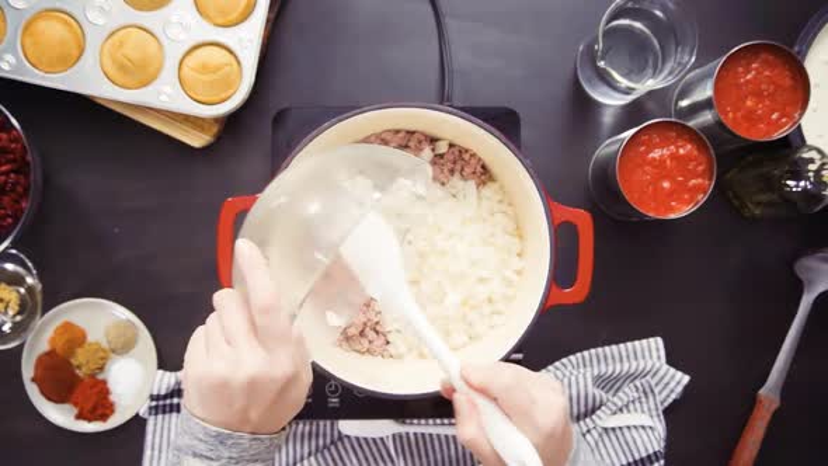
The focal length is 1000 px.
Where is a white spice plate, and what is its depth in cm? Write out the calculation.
Location: (94, 331)
Opposite edges: (89, 433), (90, 298)
Size in the image = √((90 − 89)² + (433 − 298)²) = 135 px
Real size ≈ 14.4 cm
Depth = focal length × real size ÷ size in the image = 1000 × 14.4 ÷ 135 = 106.7 cm
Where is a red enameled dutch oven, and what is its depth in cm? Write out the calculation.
Location: (529, 225)
Opposite edges: (223, 284), (591, 216)
Size in the image = √((591 − 223)² + (284 − 216)²) = 374 px
Real size ≈ 35.9 cm
Depth = focal length × real size ÷ size in the image = 1000 × 35.9 ÷ 374 = 96.0 cm
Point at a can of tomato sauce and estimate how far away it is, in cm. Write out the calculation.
Location: (745, 96)
Opposite edges: (672, 115), (809, 79)
Size in the image = √((809 − 672)² + (115 − 79)²) = 142 px
Real size ≈ 14.5 cm
Depth = focal length × real size ÷ size in the image = 1000 × 14.5 ÷ 142 = 102.1 cm
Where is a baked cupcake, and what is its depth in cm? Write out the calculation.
Location: (132, 58)
Opposite edges: (101, 54), (163, 62)
Size in the image = √((163 − 101)² + (62 − 54)²) = 63 px
Real size ≈ 6.3 cm
Depth = focal length × real size ÷ size in the image = 1000 × 6.3 ÷ 63 = 100.0 cm
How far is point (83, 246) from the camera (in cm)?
107.6
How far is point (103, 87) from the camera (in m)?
1.021
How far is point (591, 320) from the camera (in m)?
1.103
